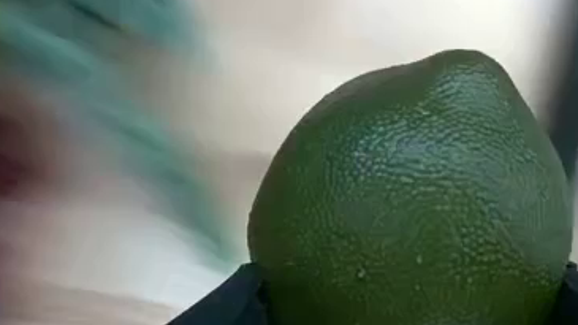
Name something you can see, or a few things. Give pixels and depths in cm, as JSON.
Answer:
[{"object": "green bumpy round fruit", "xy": [412, 241], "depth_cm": 8.0}]

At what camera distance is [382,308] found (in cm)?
8.1

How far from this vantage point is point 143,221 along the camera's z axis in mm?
248

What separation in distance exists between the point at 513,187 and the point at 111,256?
0.681 feet

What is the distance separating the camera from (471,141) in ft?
0.27

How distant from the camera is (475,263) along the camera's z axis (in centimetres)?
7.9

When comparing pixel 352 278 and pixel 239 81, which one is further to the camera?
pixel 239 81

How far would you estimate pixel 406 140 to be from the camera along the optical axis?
8.2 centimetres

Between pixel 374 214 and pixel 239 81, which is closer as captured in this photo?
pixel 374 214

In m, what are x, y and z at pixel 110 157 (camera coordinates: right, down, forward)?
(-0.079, -0.001, 0.249)

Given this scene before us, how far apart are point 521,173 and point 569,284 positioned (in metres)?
0.02

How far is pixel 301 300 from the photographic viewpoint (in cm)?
8.8

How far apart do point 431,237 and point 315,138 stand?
0.03 metres

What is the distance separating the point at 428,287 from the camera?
0.261ft

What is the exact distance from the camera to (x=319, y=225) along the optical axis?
3.35 inches

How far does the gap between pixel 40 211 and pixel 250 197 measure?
93 mm

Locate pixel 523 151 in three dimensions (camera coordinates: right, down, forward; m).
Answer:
(0.040, -0.002, 0.085)
